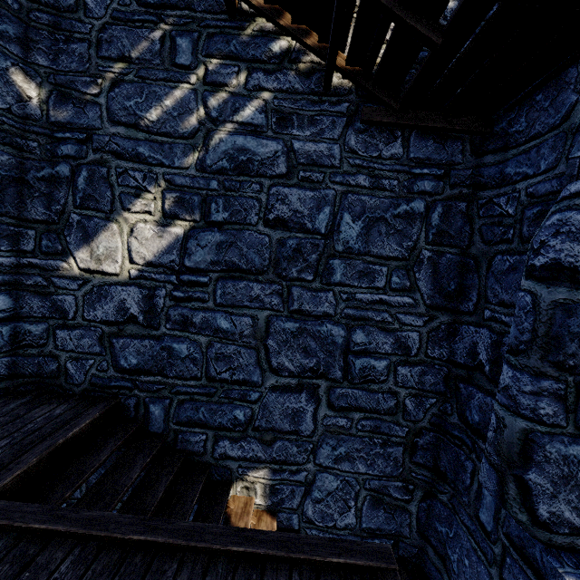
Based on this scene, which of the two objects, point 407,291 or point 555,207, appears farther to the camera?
point 407,291

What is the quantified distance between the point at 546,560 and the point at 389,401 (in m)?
1.90

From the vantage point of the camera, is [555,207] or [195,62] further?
[195,62]

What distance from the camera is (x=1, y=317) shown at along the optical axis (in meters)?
3.73

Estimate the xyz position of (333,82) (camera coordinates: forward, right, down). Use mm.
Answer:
(3705, 562, -2646)

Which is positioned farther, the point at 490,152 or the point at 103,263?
the point at 103,263

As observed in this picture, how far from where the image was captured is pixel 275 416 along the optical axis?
402 centimetres

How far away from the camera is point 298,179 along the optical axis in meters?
3.79

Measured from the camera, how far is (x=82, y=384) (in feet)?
13.2

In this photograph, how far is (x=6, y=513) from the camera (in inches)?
83.7

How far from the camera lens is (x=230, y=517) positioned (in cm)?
373

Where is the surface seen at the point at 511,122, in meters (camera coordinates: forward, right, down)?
(3.28, 2.50, -1.89)

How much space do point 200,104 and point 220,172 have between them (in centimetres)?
89

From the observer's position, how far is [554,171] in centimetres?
265

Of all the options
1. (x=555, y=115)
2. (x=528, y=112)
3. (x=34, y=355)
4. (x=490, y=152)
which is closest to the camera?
(x=555, y=115)

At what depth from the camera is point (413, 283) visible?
386 centimetres

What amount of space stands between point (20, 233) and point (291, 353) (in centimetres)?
390

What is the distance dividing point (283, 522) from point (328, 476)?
0.94m

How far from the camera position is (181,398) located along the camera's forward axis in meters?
4.02

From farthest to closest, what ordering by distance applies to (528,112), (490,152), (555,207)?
(490,152) > (528,112) > (555,207)

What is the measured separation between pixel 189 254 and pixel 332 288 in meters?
1.96

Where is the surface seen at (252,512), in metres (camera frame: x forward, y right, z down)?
(3.85, -0.50, 2.96)

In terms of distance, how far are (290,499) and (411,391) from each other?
7.53ft
